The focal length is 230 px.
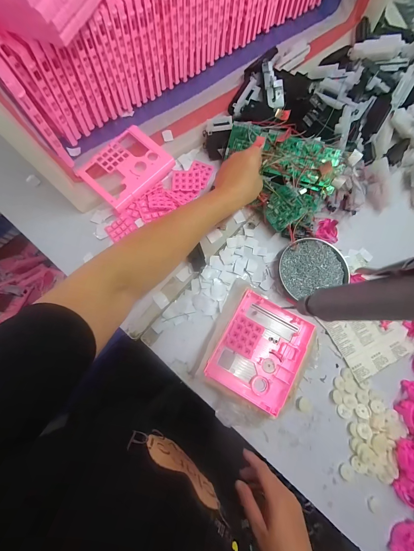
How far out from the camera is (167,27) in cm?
43.4

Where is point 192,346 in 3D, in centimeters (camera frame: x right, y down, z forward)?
(-2.7, 13.3, 42.5)

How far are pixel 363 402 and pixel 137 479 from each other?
40.1 cm

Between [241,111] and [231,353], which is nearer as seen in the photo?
[231,353]

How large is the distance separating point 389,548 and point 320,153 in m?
0.668

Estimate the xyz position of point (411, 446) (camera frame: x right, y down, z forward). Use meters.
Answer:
(0.335, 0.281, 0.371)

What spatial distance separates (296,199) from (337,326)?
260mm

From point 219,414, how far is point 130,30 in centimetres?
69.1

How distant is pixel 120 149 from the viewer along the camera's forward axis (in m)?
0.471

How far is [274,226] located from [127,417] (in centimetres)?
43.3

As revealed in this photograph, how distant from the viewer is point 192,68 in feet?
1.710

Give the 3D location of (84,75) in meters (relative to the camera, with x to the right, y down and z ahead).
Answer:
(-0.225, -0.370, 0.416)

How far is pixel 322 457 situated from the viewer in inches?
15.09

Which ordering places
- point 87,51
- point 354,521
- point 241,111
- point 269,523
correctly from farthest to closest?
point 241,111 > point 87,51 > point 354,521 > point 269,523

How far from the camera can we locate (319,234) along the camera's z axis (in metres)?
0.472

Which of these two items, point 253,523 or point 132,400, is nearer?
point 253,523

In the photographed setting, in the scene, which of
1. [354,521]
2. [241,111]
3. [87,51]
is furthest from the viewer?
[241,111]

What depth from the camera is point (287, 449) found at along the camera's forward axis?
1.260 ft

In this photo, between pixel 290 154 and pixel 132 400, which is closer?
pixel 132 400

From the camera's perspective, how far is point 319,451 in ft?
1.266

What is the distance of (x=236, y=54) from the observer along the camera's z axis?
55.3cm

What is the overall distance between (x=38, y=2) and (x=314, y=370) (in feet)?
2.227

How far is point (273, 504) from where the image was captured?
0.992 ft
